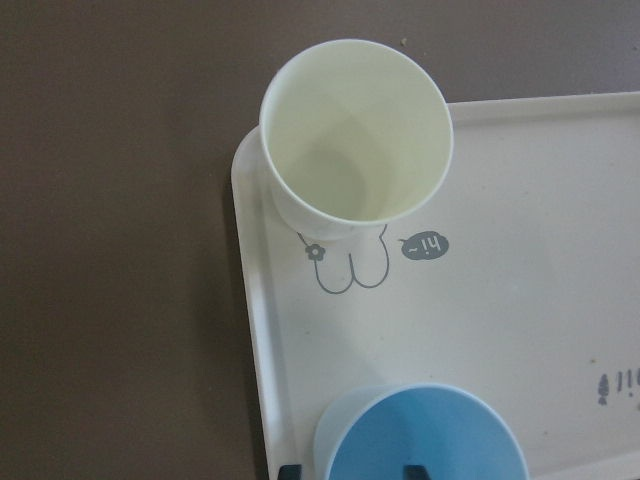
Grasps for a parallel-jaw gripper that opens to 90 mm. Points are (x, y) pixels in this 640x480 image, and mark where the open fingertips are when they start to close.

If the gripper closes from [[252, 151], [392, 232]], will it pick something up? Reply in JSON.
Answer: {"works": true}

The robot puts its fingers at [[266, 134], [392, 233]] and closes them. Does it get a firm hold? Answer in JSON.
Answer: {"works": true}

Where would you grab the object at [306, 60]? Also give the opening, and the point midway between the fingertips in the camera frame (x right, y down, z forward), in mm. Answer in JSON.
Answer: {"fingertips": [[252, 151], [391, 233]], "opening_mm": 90, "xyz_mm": [1, -28, 259]}

